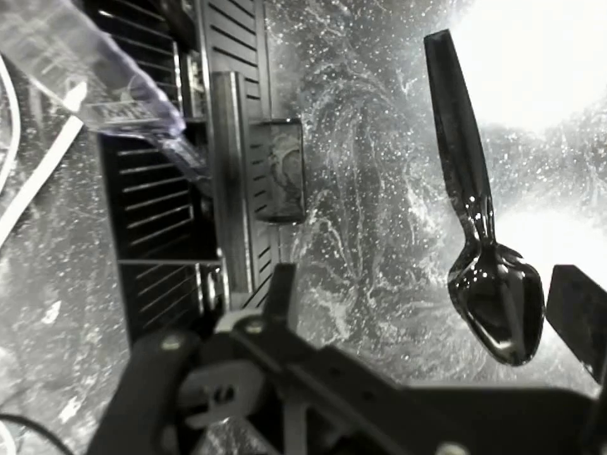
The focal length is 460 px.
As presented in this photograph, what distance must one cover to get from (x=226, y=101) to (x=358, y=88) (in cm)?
12.5

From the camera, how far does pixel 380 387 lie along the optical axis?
3.40 inches

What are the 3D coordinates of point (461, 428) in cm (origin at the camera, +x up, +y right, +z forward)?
(-3.3, 2.6, 7.3)

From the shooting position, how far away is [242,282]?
0.791 ft

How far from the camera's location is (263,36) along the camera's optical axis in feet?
1.030

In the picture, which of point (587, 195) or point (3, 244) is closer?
point (587, 195)

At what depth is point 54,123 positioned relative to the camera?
0.358 metres

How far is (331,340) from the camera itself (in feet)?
1.184

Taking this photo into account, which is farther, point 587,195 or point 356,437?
point 587,195

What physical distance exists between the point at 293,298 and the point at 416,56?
0.231 metres

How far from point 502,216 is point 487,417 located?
0.858 feet

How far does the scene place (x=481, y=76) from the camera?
0.302 m

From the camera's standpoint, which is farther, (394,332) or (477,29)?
(394,332)

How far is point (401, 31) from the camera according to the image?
0.304 metres

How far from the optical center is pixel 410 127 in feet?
1.037

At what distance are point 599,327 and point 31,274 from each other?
1.321 ft

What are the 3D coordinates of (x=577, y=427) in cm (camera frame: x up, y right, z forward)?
(-3.6, 4.9, 8.1)
